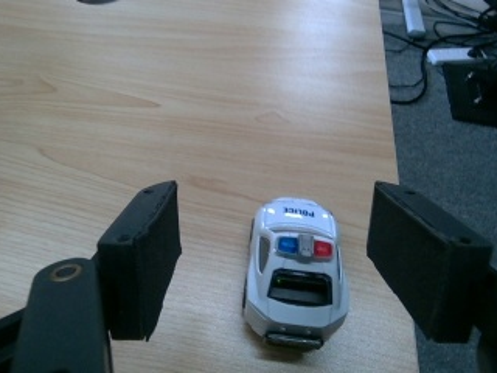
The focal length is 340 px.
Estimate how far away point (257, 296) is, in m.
0.13
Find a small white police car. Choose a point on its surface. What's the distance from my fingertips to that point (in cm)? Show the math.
Where the fingertips would meet: at (271, 205), depth ≈ 11.2 cm
Small white police car: at (297, 292), depth ≈ 12.9 cm
Ahead = object depth - fingertip depth = 12.9 - 11.2 = 1.7 cm
Right of the fingertips ≈ 1.1 cm
Down from the fingertips ≈ 3.4 cm
Straight-line distance = √(ahead² + right² + down²) = √(1.7² + 1.1² + 3.4²) = 4.0 cm
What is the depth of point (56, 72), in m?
0.23
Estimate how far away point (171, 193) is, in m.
0.10
